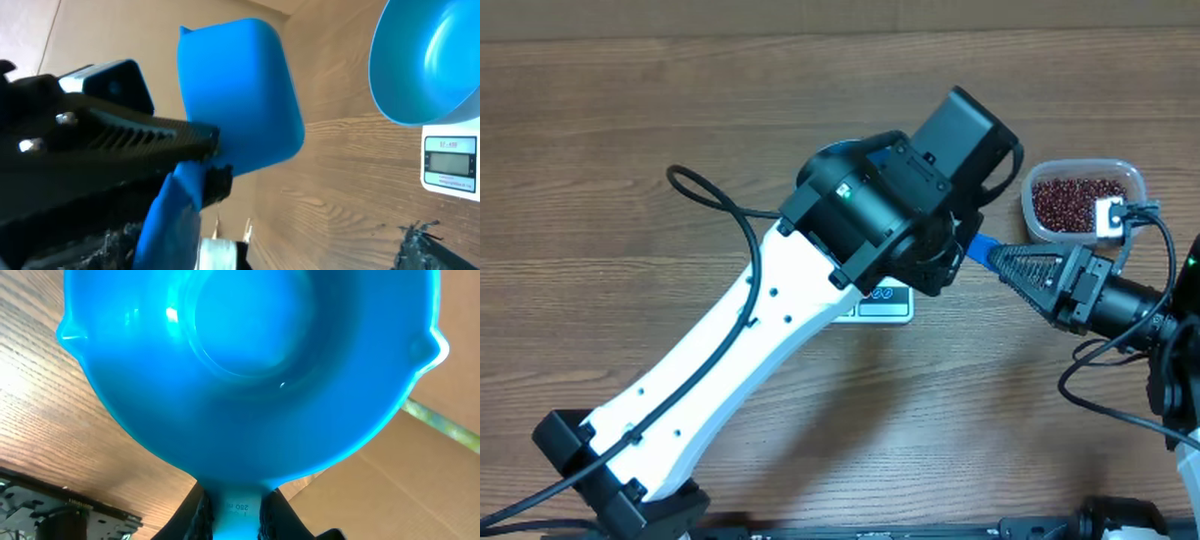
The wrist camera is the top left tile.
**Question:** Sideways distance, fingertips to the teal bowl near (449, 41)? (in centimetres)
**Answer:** The lateral move that lines the hand up with the teal bowl near (449, 41) is 18.3 centimetres to the right.

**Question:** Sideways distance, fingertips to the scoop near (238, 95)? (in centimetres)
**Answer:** The lateral move that lines the hand up with the scoop near (238, 95) is 1.7 centimetres to the left.

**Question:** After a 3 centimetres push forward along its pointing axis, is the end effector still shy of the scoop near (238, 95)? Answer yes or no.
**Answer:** yes

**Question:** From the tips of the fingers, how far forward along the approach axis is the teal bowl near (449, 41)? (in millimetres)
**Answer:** The along-axis distance from the fingertips to the teal bowl near (449, 41) works out to 278 millimetres.

